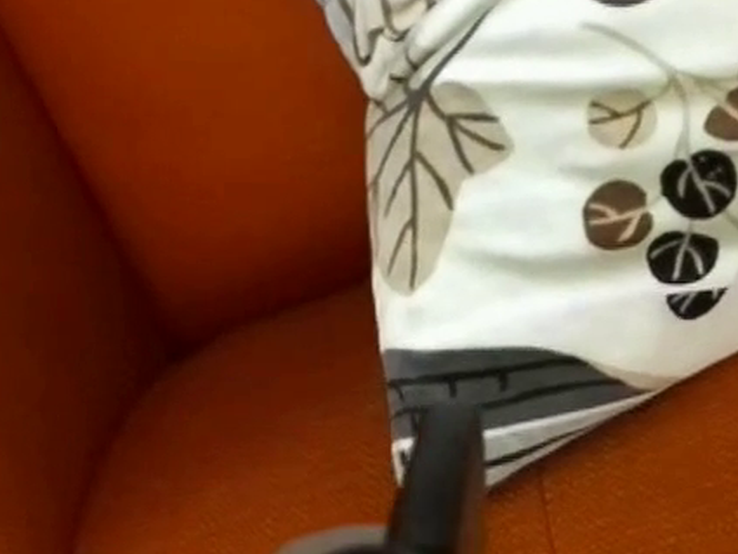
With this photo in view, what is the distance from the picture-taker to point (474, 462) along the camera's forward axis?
0.144 meters

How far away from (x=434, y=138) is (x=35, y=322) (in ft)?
0.686

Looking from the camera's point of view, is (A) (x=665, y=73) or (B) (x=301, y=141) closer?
(A) (x=665, y=73)

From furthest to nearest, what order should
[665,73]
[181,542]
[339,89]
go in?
1. [339,89]
2. [181,542]
3. [665,73]

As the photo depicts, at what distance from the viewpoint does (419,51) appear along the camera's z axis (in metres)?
0.405

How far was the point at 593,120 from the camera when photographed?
1.207 ft

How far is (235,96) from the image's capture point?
21.82 inches

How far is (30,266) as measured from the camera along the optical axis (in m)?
0.531

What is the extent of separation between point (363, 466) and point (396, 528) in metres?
0.323

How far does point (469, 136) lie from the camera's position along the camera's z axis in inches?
14.99

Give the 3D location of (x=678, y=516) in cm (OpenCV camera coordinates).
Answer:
(9.1, 7.1, 36.8)

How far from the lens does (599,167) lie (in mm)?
368

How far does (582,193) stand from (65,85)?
0.280 meters

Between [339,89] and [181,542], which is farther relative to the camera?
[339,89]

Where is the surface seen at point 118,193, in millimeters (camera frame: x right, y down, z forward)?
(-107, -37, 588)

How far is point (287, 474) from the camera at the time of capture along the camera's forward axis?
46.3 centimetres

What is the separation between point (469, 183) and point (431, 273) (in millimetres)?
30

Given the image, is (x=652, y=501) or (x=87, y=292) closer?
(x=652, y=501)

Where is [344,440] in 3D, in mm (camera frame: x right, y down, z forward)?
(-8, 59, 466)

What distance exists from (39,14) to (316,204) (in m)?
0.135

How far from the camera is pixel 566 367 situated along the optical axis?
0.384 meters

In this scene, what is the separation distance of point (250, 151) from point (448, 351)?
8.02 inches

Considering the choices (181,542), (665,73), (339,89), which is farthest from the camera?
(339,89)
